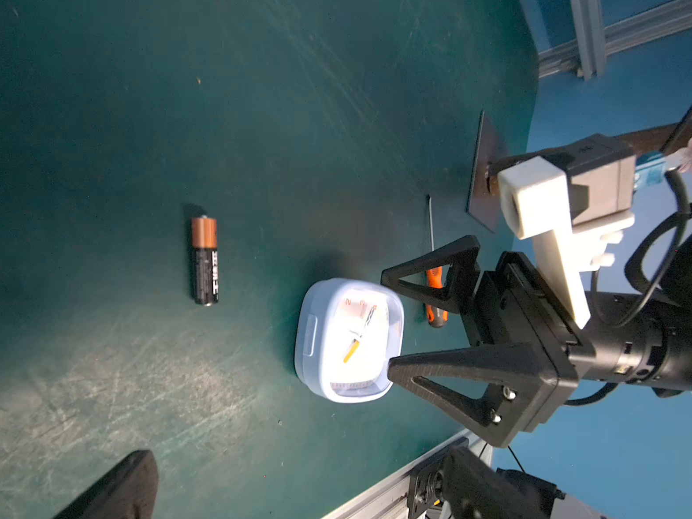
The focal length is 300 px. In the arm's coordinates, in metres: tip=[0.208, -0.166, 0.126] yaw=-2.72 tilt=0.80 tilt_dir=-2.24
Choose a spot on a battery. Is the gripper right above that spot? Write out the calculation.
Battery: at (204, 225)
Where the gripper would land: (175, 353)
Error right in the picture ≈ 0.017 m
Error up in the picture ≈ 0.071 m
Picture right, in the arm's axes = (cos(yaw), sin(yaw)) = (cos(-2.72), sin(-2.72)) = (-0.912, -0.409)
Picture up, in the arm's axes = (-sin(yaw), cos(yaw)) = (0.409, -0.912)
Move = error right × picture right + error up × picture up = 0.017 × (-0.912, -0.409) + 0.071 × (0.409, -0.912) = (0.014, -0.072) m
Target = tip + move = (0.208, -0.166) + (0.014, -0.072) = (0.222, -0.238) m
Distance to move = √(0.014² + (-0.072)²) = 0.073 m
Lined up (within 0.02 m)? 0.073 ≥ 0.02, so no
